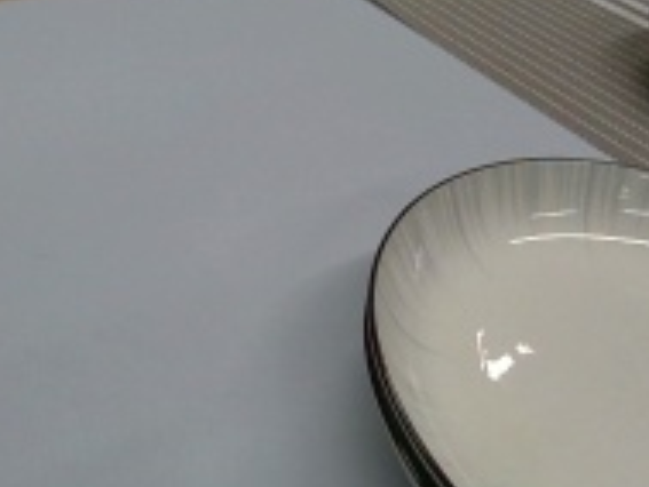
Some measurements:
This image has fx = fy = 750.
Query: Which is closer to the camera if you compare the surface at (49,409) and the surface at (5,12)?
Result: the surface at (49,409)
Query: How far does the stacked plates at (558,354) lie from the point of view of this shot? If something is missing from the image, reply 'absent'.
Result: 251 mm
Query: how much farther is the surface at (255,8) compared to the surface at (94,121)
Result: 117 mm
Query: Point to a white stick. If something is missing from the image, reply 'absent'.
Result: absent
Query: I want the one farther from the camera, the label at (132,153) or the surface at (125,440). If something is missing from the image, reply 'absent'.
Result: absent
